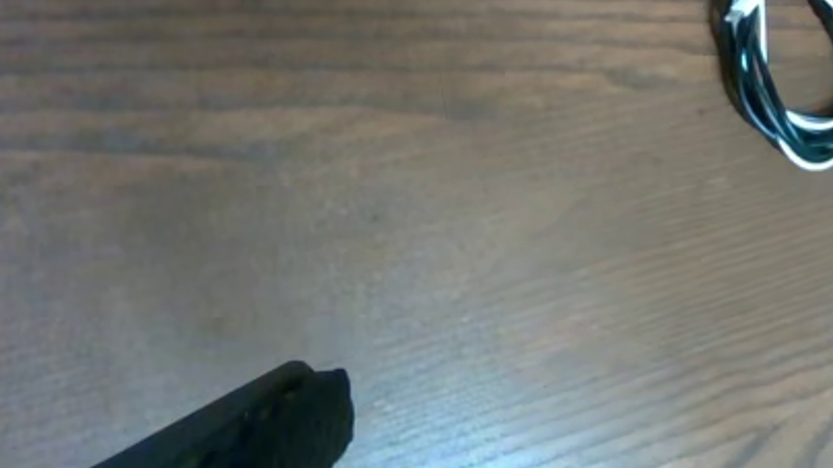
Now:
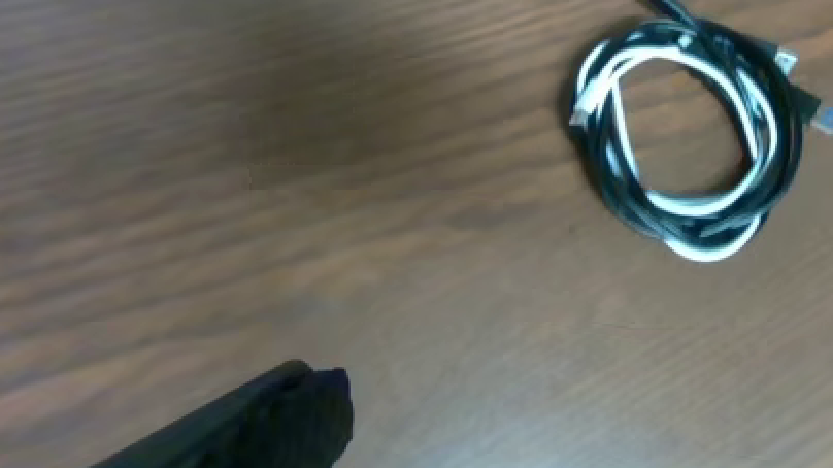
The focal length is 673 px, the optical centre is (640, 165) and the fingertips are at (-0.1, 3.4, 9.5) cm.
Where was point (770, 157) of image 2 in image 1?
out of view
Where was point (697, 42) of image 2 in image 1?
out of view
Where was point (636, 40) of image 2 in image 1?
out of view
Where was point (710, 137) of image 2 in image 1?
[820, 68]
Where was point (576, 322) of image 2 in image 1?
[691, 190]
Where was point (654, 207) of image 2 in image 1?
[779, 110]
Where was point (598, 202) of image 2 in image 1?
[725, 96]
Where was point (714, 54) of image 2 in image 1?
out of view
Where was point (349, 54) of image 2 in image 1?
out of view
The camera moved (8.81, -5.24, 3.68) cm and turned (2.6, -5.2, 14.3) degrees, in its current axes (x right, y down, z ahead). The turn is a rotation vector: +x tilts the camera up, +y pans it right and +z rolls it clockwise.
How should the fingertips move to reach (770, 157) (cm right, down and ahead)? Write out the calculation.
Same point in image 1: out of view, so can't triangulate
Depth by eye ≈ 32.9 cm
Right of the camera = (x − centre x) × depth ÷ focal length = (770 − 640) × 32.9 ÷ 673 = 6.4 cm
Down from the camera = (y − centre y) × depth ÷ focal length = (157 − 165) × 32.9 ÷ 673 = -0.4 cm
From the fingertips = (right, down, depth) − fingertips = (6.4, -0.4, 32.9) − (-0.1, 3.4, 9.5) = (6.5, -3.8, 23.4) cm
Between the fingers? no
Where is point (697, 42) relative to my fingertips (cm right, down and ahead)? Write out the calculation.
Same point in image 1: out of view, so can't triangulate
Depth by eye ≈ 33.7 cm
Right of the camera = (x − centre x) × depth ÷ focal length = (697 − 640) × 33.7 ÷ 673 = 2.9 cm
Down from the camera = (y − centre y) × depth ÷ focal length = (42 − 165) × 33.7 ÷ 673 = -6.2 cm
From the fingertips = (right, down, depth) − fingertips = (2.9, -6.2, 33.7) − (-0.1, 3.4, 9.5) = (3.0, -9.6, 24.2) cm
Between the fingers? no
